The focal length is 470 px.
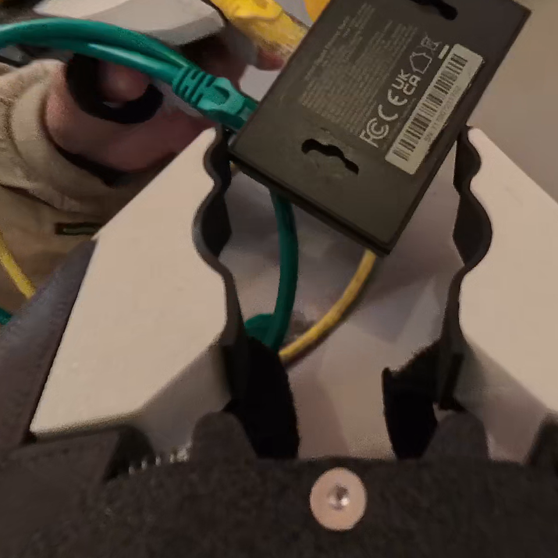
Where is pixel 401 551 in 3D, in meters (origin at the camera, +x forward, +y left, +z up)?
(0.051, -0.013, -0.026)

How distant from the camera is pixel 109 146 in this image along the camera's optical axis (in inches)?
10.66

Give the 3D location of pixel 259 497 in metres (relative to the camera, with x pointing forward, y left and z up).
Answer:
(0.057, 0.001, -0.022)

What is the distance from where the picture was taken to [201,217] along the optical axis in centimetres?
9.8

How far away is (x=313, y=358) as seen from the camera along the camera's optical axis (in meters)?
0.240

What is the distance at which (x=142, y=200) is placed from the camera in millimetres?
104

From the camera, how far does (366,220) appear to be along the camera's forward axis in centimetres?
12.1

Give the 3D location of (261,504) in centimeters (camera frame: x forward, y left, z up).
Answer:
(5.6, 0.1, -2.2)

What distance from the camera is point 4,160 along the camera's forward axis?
325 mm

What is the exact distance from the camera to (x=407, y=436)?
198 mm

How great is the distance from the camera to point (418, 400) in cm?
20.1

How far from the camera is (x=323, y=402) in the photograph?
0.228 metres
